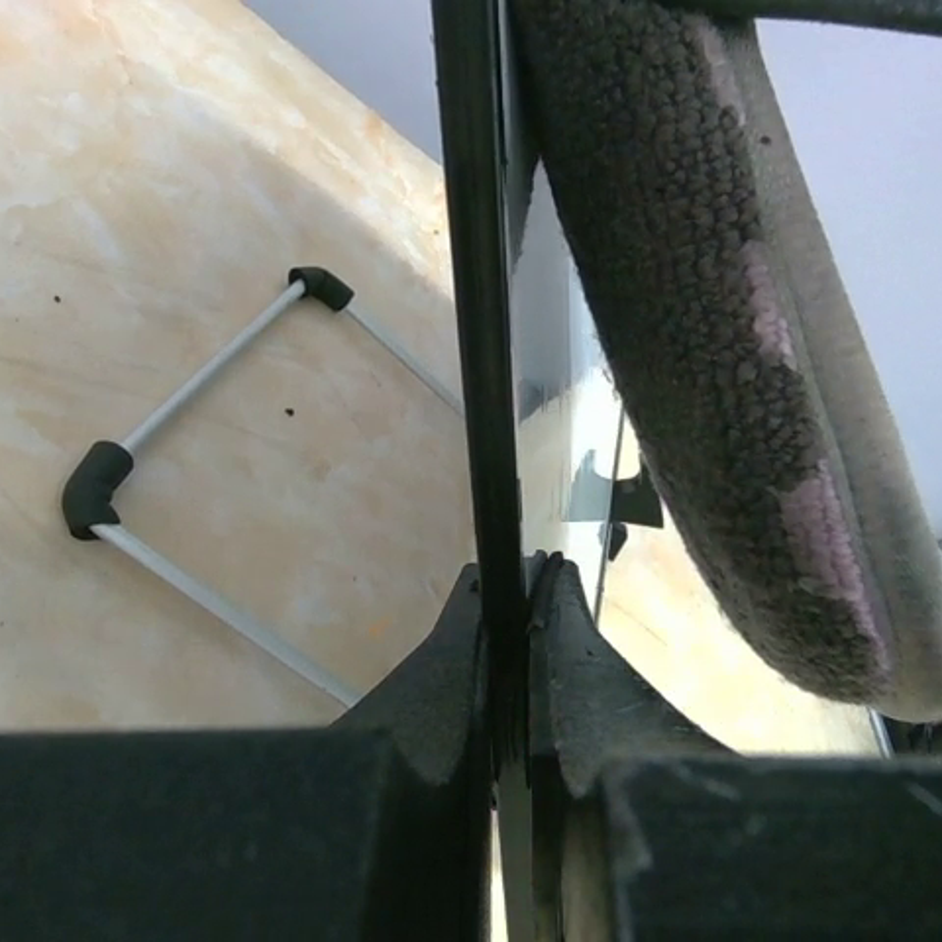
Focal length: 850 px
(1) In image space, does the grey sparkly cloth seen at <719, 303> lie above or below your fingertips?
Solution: above
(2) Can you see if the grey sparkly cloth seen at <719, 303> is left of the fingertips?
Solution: no
